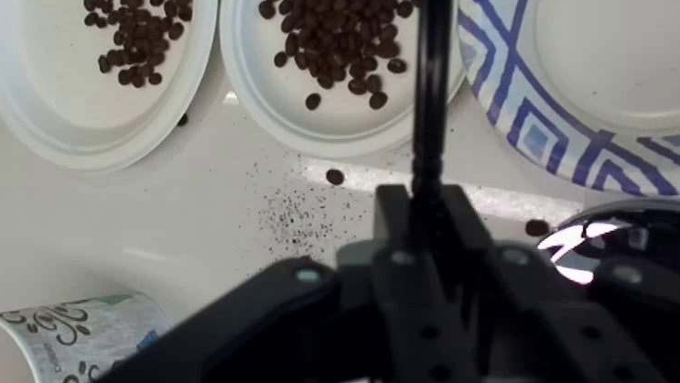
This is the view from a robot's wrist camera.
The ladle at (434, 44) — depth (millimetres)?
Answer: 144 millimetres
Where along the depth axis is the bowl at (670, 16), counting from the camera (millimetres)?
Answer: 291 millimetres
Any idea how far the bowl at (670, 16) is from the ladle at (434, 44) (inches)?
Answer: 7.6 inches
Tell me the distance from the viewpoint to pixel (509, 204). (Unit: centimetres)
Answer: 33.0 centimetres
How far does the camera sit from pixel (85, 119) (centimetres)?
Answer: 44.3 centimetres
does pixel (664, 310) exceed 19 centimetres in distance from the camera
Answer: No
